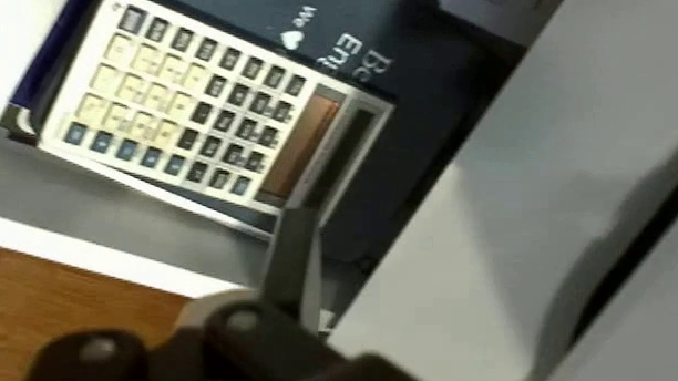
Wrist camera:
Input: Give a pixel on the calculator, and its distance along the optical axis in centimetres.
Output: 181,94, 33.2 cm
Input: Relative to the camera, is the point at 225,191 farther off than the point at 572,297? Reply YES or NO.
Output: YES
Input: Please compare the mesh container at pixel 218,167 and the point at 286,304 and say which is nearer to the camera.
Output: I can't find the mesh container in this picture.
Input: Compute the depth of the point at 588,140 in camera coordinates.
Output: Close to 26.8 cm.
